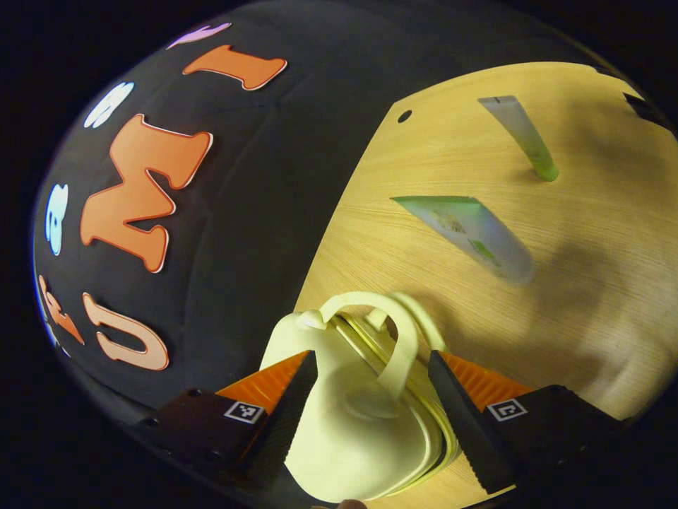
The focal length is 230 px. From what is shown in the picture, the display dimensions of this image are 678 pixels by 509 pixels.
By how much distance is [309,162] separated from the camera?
61.5 centimetres

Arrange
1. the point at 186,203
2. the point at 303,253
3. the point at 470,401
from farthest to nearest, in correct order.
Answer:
the point at 303,253 → the point at 186,203 → the point at 470,401

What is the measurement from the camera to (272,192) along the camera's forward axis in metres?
0.60

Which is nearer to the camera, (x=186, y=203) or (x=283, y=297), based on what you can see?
(x=186, y=203)

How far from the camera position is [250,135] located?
53.0 cm

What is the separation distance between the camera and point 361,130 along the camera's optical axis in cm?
64.7

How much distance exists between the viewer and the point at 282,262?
2.213 ft

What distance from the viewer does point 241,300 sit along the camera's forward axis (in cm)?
65.5

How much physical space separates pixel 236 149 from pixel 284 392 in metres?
0.66

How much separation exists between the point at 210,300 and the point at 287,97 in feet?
2.42

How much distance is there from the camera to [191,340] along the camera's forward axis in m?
0.58

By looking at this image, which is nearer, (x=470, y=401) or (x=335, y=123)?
(x=470, y=401)

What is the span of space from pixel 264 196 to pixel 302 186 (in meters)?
0.12

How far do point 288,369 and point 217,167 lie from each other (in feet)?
2.02

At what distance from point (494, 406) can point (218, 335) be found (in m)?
0.78

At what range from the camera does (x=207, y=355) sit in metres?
0.62

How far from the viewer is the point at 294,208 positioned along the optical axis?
2.089 feet

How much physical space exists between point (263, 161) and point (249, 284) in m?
0.41

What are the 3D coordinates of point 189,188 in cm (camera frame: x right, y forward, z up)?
(-41.2, 49.2, 20.0)

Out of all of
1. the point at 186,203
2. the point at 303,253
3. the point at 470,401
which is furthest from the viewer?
the point at 303,253

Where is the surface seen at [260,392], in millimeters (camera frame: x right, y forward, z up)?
(-40, 83, -72)

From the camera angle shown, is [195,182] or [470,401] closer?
[470,401]

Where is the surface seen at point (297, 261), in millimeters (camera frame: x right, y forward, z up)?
(-129, 692, -26)
